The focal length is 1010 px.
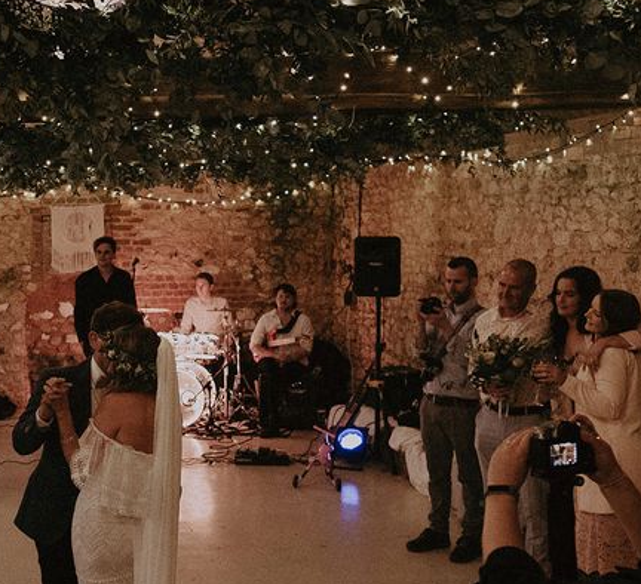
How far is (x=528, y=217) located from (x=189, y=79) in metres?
4.35

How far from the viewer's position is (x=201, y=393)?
9847 millimetres

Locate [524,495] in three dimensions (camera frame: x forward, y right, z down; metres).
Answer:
(4.98, 0.99, 0.99)

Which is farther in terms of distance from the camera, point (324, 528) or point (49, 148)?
point (49, 148)

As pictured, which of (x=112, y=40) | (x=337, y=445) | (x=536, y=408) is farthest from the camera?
(x=337, y=445)

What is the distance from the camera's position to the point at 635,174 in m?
6.75

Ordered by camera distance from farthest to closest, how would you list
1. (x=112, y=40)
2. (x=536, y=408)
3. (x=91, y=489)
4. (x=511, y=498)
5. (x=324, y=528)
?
(x=324, y=528)
(x=536, y=408)
(x=112, y=40)
(x=91, y=489)
(x=511, y=498)

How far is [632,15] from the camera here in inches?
154

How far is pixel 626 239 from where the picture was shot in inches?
268

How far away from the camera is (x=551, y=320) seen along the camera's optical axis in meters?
5.16

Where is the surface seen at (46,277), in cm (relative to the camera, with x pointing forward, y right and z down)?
(1149, -318, -16)

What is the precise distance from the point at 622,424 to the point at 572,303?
34.2 inches

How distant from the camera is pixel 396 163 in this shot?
408 inches

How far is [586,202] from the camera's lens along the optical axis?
7.29 m

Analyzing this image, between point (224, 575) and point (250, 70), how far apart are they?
111 inches

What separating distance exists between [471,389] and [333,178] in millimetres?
4047

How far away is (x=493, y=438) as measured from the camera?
17.1 ft

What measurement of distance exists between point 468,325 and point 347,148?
325 centimetres

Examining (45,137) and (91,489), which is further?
(45,137)

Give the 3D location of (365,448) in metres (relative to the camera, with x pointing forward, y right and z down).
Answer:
(8.21, 0.36, 1.27)

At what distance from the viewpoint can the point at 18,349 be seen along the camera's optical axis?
11379 mm

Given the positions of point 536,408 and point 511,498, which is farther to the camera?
point 536,408

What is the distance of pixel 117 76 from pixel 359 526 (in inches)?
137
